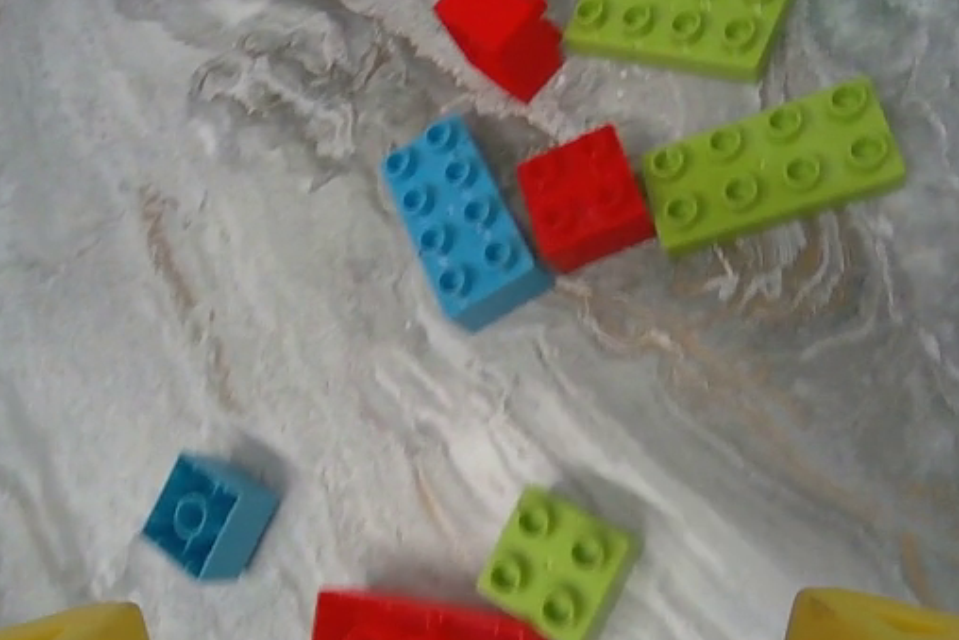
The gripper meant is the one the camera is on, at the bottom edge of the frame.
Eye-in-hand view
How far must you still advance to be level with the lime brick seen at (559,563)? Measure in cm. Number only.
8.0
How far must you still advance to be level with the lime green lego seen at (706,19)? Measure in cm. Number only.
17.3
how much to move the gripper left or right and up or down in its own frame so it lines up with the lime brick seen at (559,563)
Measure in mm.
right by 25, down by 59
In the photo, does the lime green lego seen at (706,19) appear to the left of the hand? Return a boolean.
false
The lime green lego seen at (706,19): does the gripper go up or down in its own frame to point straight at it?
up
